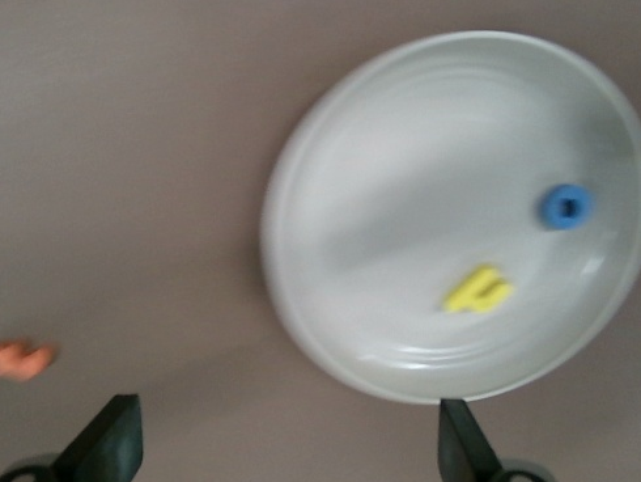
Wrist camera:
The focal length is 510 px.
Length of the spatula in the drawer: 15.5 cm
Given 20 in, is point (207, 299) nearer the camera than that? Return a boolean.
Answer:
true
From the beige plate at (364, 184), how far is point (582, 80)? I need it in inches. Digits only.
Answer:
4.6
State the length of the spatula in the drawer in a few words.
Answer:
15.5 cm
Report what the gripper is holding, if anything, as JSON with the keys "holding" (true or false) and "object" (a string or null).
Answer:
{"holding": false, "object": null}
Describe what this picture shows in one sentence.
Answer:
A round white dish with a small blue ring-like piece and a small yellow piece in it sits on a plain brownish-grey surface, with an orange object at the left edge and two dark gripper fingers at the bottom.
Estimate the camera's range to the beige plate at (364, 184). I need it in inches. Digits only.
Answer:
10.3
State how much farther from the camera point (582, 80) is than point (84, 436). I need it in inches. Digits only.
Answer:
4.4
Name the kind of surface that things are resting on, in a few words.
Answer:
A plain brownish-grey surface
